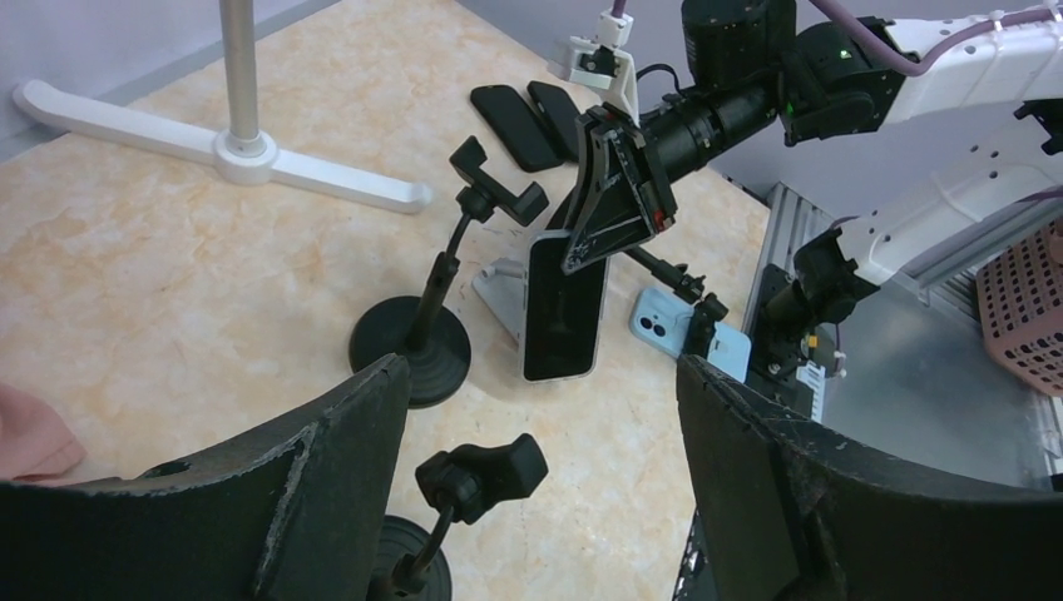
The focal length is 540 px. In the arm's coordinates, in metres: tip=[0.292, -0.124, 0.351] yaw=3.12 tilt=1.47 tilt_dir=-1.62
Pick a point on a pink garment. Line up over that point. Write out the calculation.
Pink garment: at (41, 450)
Spot straight below the gripper: (454, 499)
Offset right in the image ≈ -0.248 m
Offset up in the image ≈ 0.045 m
Image right, in the arm's axes = (cos(yaw), sin(yaw)) = (cos(3.12), sin(3.12)) = (-1.000, 0.022)
Image up, in the arm's axes = (-sin(yaw), cos(yaw)) = (-0.022, -1.000)
Move = offset right × image right + offset up × image up = -0.248 × (-1.000, 0.022) + 0.045 × (-0.022, -1.000) = (0.247, -0.050) m
Goal = tip + move = (0.292, -0.124) + (0.247, -0.050) = (0.539, -0.174) m
Distance to move = √(0.247² + (-0.050)²) = 0.252 m
Lined up to begin with (within 0.02 m)? 0.252 ≥ 0.02, so no
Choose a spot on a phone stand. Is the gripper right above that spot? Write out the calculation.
Phone stand: at (433, 337)
Spot straight below the gripper: (454, 499)
Offset right in the image ≈ -0.008 m
Offset up in the image ≈ 0.189 m
Image right, in the arm's axes = (cos(yaw), sin(yaw)) = (cos(3.12), sin(3.12)) = (-1.000, 0.022)
Image up, in the arm's axes = (-sin(yaw), cos(yaw)) = (-0.022, -1.000)
Move = offset right × image right + offset up × image up = -0.008 × (-1.000, 0.022) + 0.189 × (-0.022, -1.000) = (0.004, -0.189) m
Goal = tip + move = (0.292, -0.124) + (0.004, -0.189) = (0.296, -0.313) m
Distance to move = √(0.004² + (-0.189)²) = 0.189 m
Lined up (within 0.02 m)? 0.189 ≥ 0.02, so no
